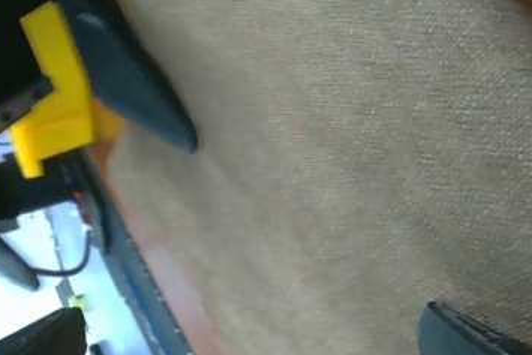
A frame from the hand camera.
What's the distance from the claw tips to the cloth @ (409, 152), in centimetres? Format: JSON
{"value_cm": 5.6}

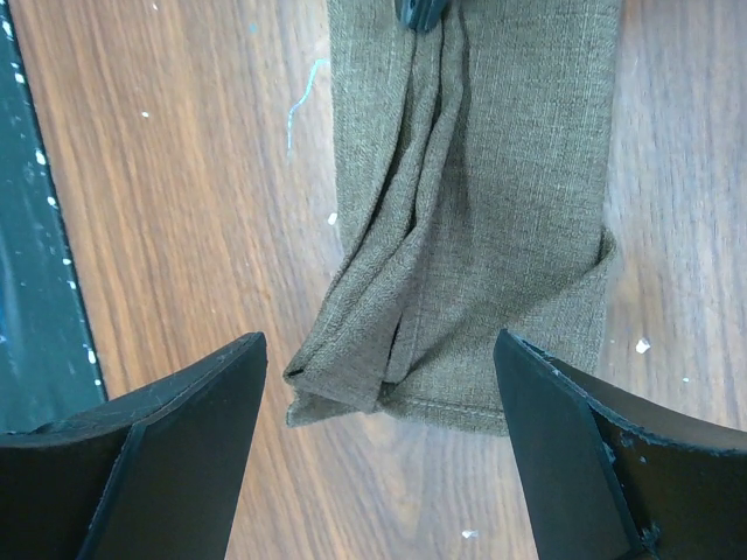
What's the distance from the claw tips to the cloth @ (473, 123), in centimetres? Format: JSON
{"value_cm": 9.2}

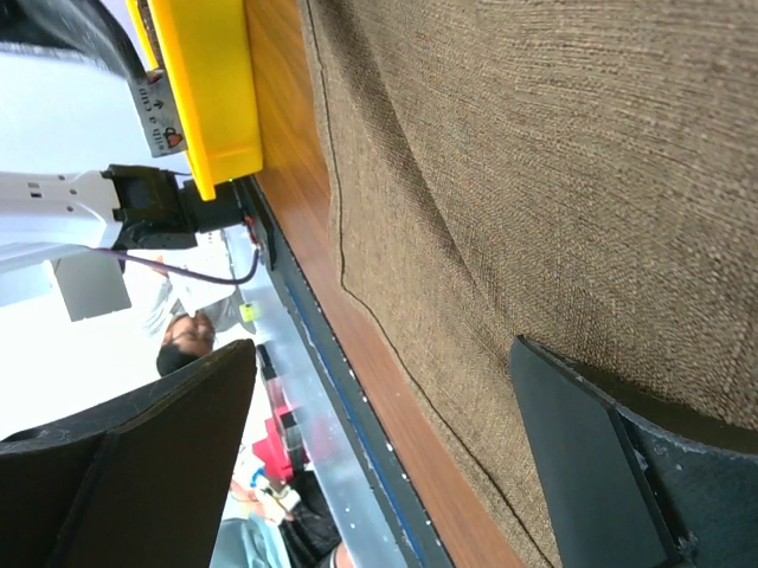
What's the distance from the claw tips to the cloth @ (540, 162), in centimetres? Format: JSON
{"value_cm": 7.2}

